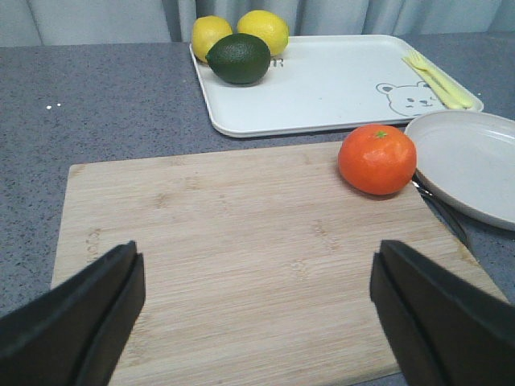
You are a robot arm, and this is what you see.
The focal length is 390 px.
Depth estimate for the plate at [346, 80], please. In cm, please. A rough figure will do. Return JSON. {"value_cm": 59}
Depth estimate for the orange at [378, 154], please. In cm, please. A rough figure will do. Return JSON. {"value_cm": 35}
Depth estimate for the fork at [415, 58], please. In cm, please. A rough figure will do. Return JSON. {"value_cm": 65}
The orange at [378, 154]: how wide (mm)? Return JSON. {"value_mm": 69}
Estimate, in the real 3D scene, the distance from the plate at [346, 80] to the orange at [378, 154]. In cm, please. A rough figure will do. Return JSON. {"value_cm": 27}
